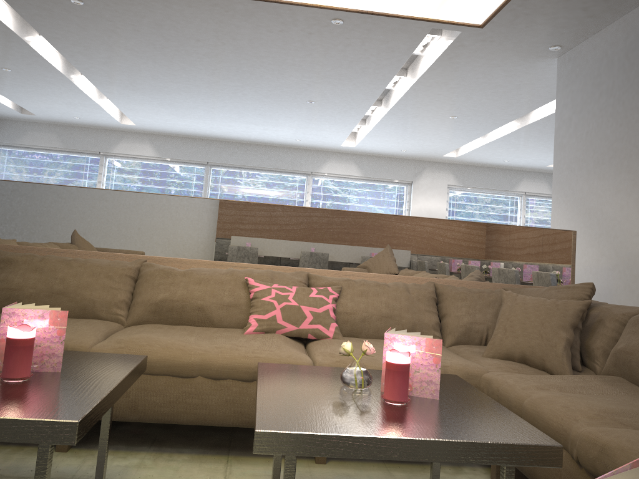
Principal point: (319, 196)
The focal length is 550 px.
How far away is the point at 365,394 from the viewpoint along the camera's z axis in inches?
57.9

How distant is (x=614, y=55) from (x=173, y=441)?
3567 millimetres

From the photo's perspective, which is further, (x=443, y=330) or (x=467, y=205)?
(x=467, y=205)

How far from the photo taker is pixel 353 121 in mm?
7229

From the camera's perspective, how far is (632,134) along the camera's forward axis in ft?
11.4

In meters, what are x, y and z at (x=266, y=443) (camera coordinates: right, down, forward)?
(-0.11, 0.50, 1.12)

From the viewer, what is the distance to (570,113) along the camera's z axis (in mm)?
4221

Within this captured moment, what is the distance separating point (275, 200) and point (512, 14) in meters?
6.26

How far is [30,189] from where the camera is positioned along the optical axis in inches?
110

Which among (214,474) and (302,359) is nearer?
(214,474)

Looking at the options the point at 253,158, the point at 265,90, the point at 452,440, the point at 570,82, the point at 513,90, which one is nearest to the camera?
the point at 452,440

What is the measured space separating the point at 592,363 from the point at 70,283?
7.29 ft

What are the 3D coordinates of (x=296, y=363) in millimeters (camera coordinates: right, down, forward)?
(-83, 609, 2008)

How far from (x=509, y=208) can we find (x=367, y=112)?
4.00m

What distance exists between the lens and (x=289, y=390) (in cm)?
144

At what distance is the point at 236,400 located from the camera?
1975mm

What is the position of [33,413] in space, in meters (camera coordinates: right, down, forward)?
(-0.57, 0.44, 1.11)

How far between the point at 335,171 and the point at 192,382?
25.2 feet

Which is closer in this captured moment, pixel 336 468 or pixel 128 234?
pixel 336 468

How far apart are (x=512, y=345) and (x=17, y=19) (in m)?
4.96

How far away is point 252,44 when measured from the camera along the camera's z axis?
15.6 ft

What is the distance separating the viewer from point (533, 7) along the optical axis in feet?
12.0

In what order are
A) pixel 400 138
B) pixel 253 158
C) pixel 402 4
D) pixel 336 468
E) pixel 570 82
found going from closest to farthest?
pixel 336 468 < pixel 402 4 < pixel 570 82 < pixel 400 138 < pixel 253 158
